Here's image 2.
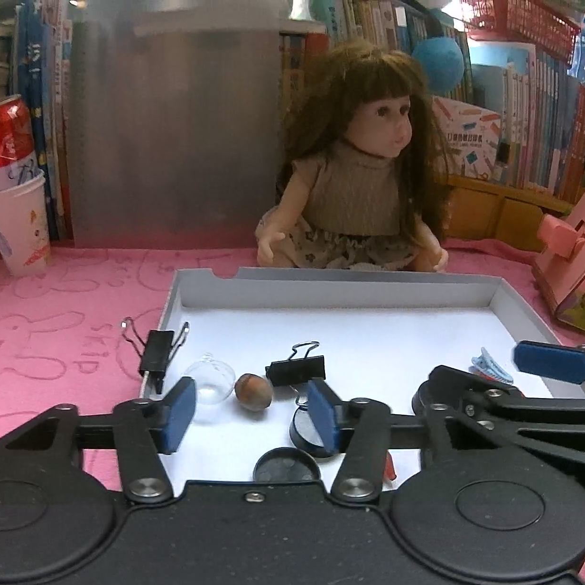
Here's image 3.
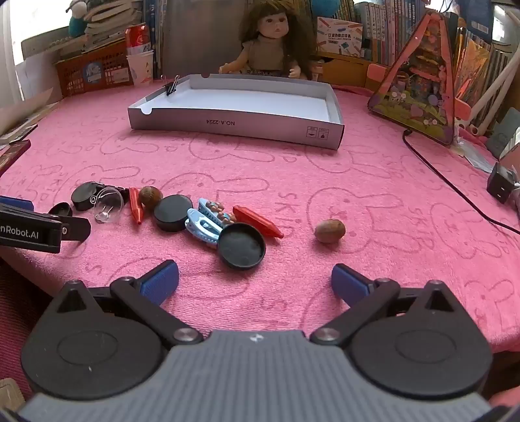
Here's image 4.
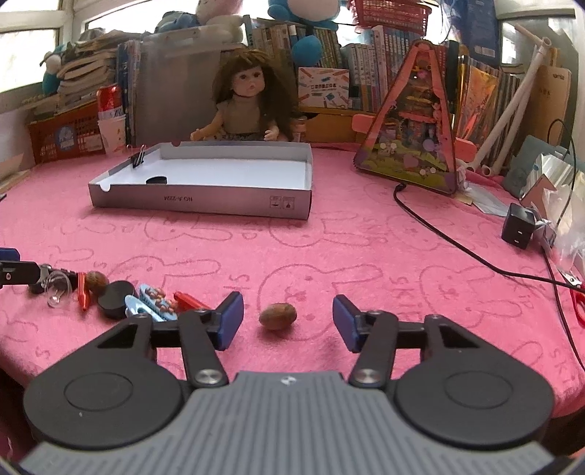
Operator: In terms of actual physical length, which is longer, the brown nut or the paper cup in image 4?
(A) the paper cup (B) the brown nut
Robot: (A) the paper cup
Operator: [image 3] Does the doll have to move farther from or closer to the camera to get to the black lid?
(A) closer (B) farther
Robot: (A) closer
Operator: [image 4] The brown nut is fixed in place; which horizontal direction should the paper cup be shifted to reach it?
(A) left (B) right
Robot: (B) right
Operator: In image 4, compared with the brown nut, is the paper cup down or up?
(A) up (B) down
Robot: (A) up
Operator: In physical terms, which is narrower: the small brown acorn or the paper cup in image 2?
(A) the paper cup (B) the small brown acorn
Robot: (B) the small brown acorn
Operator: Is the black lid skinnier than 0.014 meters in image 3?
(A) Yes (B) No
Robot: (B) No
